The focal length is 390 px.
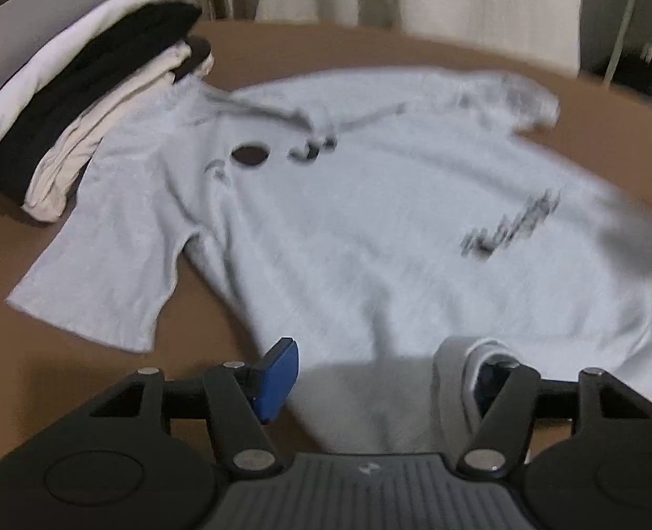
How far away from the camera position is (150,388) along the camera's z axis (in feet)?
0.29

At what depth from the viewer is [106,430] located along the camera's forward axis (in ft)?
0.22

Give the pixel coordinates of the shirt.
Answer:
(362, 223)

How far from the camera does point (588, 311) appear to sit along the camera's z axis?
288mm

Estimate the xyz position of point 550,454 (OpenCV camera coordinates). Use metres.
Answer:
(0.040, 0.034, 0.056)

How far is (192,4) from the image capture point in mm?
461

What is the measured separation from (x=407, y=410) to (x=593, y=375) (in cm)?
17.3

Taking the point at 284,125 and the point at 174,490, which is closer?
the point at 174,490

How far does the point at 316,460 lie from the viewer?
0.06 metres

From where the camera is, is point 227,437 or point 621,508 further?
point 227,437

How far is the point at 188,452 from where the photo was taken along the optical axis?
64mm

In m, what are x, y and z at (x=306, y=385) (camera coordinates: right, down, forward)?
(-0.014, 0.083, 0.262)

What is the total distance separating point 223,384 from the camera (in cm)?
9.5

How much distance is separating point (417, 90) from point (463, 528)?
20.30 inches

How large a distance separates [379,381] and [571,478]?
0.701ft

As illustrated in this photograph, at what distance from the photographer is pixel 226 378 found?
0.327 ft

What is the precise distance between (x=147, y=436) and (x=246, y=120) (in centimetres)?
45.9

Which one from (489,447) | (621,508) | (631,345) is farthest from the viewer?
(631,345)
